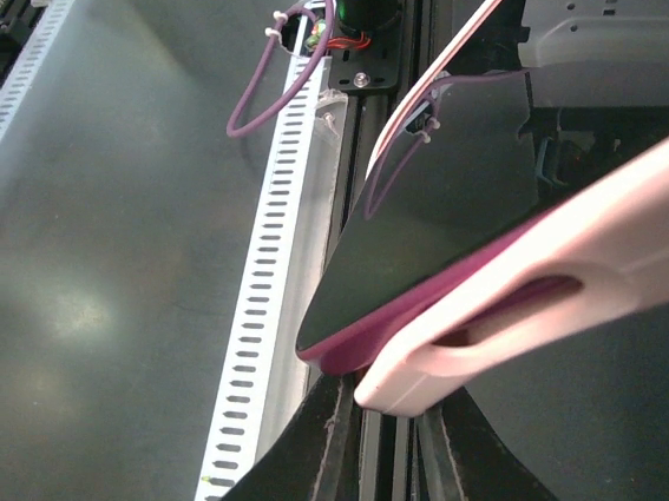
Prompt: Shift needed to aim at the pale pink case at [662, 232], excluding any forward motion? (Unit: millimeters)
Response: 27 right / 50 up

